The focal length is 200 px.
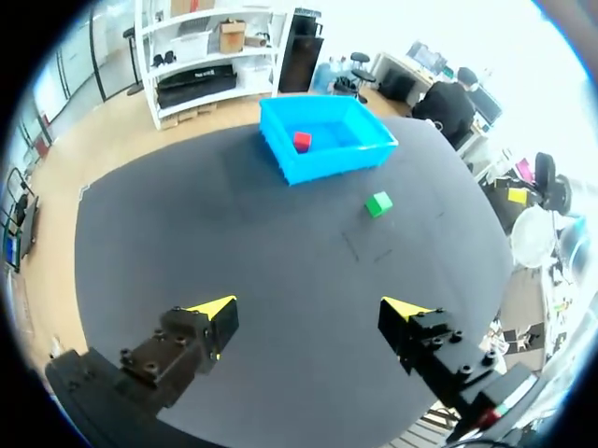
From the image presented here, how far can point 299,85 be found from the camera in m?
1.640

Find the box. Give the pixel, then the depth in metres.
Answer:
(332, 161), 0.298 metres

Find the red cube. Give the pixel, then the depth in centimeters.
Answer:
(301,140), 31.8 centimeters

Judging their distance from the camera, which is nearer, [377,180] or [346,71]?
[377,180]

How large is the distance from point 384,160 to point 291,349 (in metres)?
0.383

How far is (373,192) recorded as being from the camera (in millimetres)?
351

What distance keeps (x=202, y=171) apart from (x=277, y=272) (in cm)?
21.2

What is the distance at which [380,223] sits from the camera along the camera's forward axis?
12.80 inches

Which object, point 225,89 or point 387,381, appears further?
point 225,89

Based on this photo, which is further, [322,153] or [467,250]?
[467,250]

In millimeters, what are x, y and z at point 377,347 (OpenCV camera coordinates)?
(100, 173, 234)

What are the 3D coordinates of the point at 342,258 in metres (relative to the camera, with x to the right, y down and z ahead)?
(0.050, 0.043, 0.282)

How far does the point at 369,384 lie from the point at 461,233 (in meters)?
0.397

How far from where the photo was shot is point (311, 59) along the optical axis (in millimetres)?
1365

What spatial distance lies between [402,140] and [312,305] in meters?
0.493

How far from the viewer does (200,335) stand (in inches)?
2.50

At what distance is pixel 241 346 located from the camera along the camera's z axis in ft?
0.662

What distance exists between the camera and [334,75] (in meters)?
1.574

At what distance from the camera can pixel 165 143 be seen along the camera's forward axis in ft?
3.678
